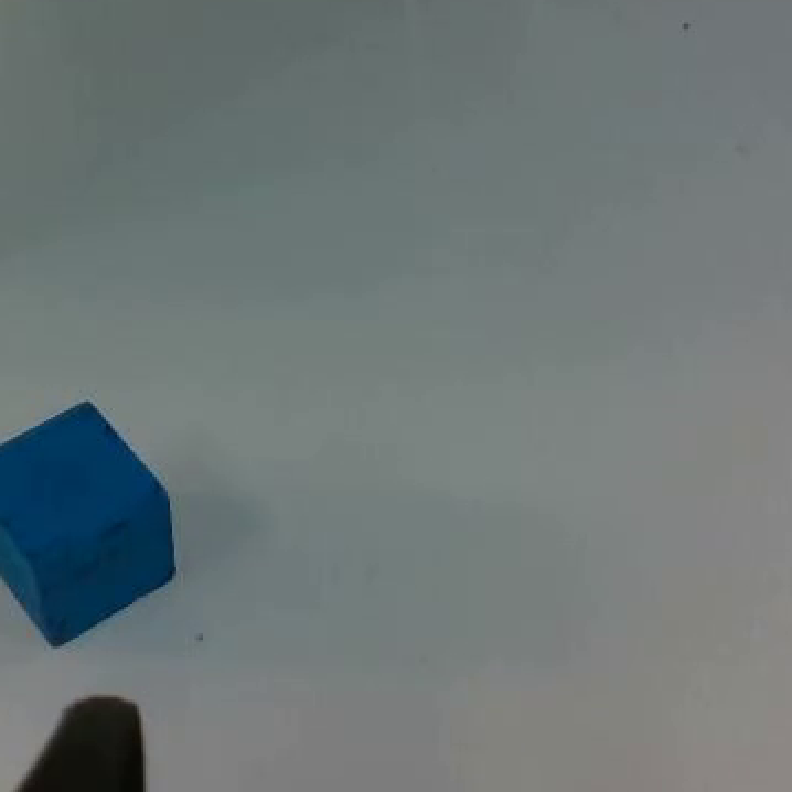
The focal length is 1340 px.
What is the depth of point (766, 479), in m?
0.476
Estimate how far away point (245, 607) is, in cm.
45.1
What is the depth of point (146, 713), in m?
0.428
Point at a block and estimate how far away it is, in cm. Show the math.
Pixel: (69, 519)
Edges: (22, 432), (124, 604)
Size in the image = sqrt((124 - 22)**2 + (604 - 432)**2) = 200 px
Actual size ~ 6.7 cm
Depth = focal length * actual size / size in the image = 1340 * 6.7 / 200 = 44.9 cm
